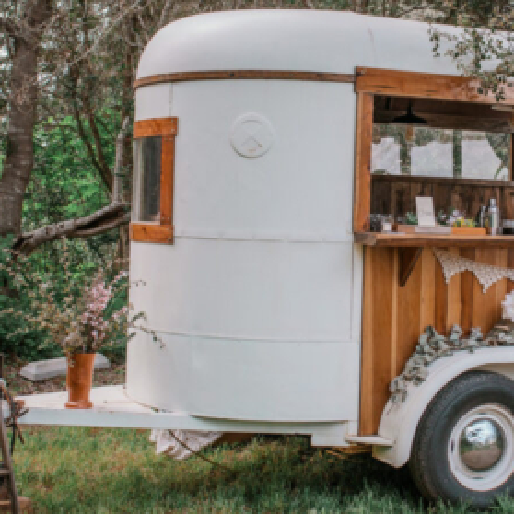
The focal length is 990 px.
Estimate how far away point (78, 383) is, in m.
4.922
